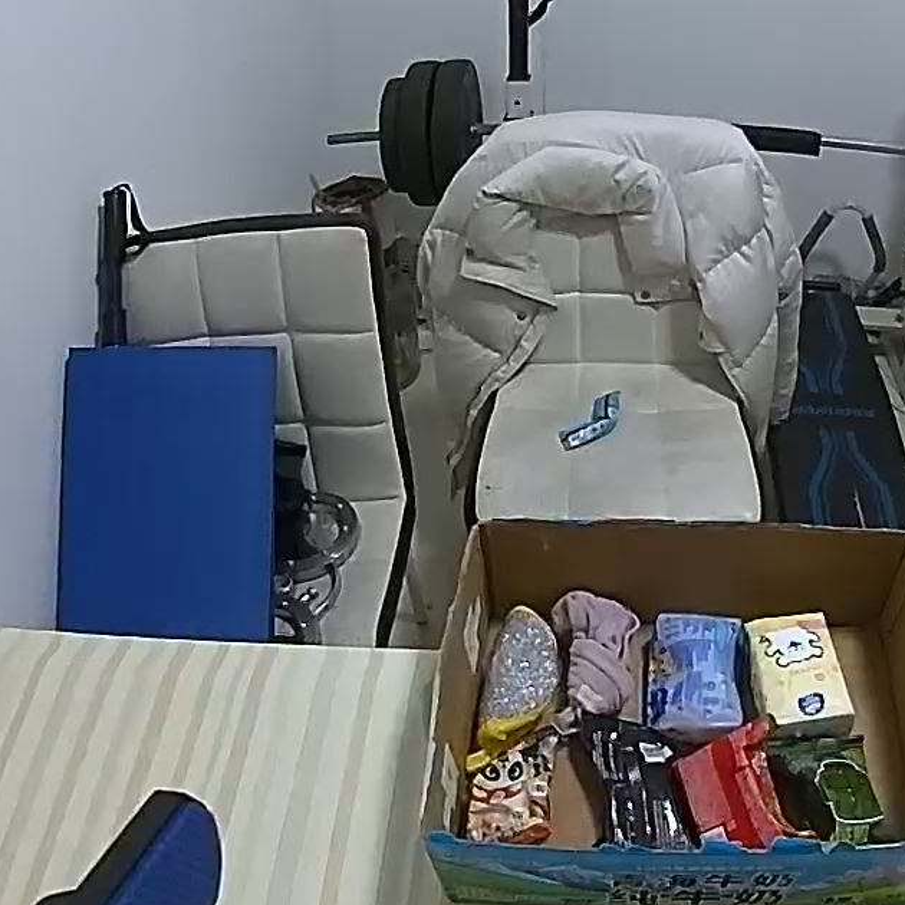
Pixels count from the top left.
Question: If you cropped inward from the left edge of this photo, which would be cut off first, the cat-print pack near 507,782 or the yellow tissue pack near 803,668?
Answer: the cat-print pack

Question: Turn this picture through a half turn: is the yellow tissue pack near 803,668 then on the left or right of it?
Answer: left

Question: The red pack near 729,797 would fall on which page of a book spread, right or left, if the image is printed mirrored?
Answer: left

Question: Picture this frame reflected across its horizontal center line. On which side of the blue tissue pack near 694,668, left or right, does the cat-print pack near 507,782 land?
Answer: left

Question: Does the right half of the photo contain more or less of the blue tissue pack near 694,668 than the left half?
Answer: more

